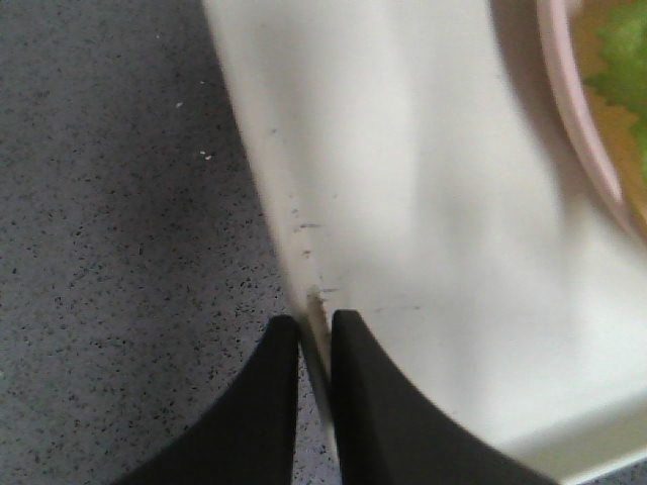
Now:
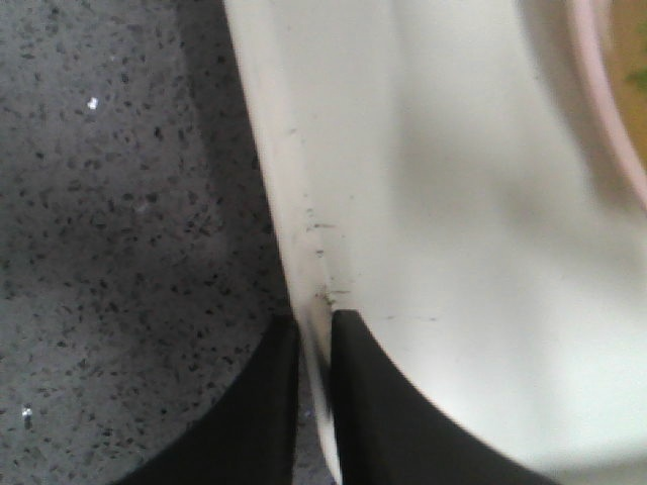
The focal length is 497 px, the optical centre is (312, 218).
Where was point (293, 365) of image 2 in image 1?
on the gripper
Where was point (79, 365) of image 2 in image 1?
[171, 223]
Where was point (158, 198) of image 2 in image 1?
[216, 153]
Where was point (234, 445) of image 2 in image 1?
on the gripper
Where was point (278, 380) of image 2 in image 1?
on the gripper
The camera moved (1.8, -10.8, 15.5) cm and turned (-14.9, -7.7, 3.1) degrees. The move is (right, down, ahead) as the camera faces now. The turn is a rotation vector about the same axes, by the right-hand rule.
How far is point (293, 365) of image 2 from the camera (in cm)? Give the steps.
Match in image 1: it moves with the camera, so can't triangulate
Depth ≈ 9.0 cm
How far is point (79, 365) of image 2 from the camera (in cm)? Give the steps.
Match in image 1: (171, 223)
Lens distortion: small
Without the rotation = (171, 223) rotated by (14.9, 7.7, -3.1) degrees = (235, 99)
Shift in y = 99 − 365 = -266 px
Pixels from centre = 99 − 218 = -119 px
Depth = (focal length × move down − pixels from centre × move ahead) ÷ shift = (497 × (-10.8) − (-119) × 15.5) ÷ (-266) = (-5367.6 − (-1844.5)) ÷ (-266) = -3523.1 ÷ (-266) = 13.2 cm
